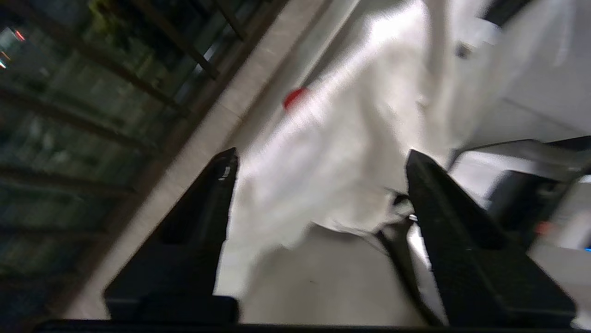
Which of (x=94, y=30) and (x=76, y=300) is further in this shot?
(x=76, y=300)

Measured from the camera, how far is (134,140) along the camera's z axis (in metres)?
0.708

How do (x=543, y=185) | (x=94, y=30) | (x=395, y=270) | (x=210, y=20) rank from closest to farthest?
(x=94, y=30) → (x=543, y=185) → (x=210, y=20) → (x=395, y=270)

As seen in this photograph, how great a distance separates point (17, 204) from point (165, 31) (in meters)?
0.454

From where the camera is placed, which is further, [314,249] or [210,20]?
[314,249]

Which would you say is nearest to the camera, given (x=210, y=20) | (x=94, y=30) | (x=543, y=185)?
(x=94, y=30)

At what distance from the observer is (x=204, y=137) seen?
2.754ft

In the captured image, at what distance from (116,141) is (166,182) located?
20.2 cm

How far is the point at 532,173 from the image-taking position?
0.636m

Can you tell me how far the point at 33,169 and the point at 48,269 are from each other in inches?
12.17

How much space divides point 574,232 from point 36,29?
82.8 centimetres

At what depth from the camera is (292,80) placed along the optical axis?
97.7 centimetres

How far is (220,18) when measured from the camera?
2.499 feet

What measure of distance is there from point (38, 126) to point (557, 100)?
1.284 m

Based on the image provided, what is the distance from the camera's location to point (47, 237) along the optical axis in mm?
658

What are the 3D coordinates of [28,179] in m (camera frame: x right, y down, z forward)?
(-0.505, 0.016, 0.563)

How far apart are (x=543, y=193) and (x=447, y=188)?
69.6 centimetres

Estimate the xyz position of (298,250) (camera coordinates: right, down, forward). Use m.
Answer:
(0.013, 0.264, 0.990)

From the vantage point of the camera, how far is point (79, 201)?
0.699 m

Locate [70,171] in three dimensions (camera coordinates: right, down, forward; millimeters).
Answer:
(-481, 2, 639)

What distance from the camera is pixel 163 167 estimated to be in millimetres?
813

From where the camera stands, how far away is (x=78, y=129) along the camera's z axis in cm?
58.8
